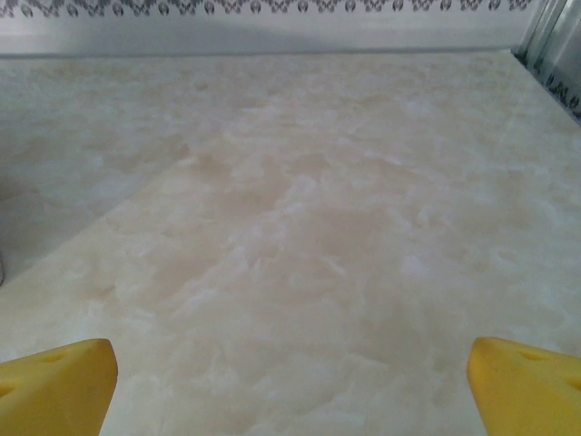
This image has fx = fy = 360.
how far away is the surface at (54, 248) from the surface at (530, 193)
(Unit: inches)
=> 13.8
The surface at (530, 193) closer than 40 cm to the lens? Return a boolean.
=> True
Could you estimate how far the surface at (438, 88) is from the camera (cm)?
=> 38.3
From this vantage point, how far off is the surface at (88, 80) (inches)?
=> 16.3
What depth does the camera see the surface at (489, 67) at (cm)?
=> 41.4
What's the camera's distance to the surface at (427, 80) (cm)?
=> 39.6
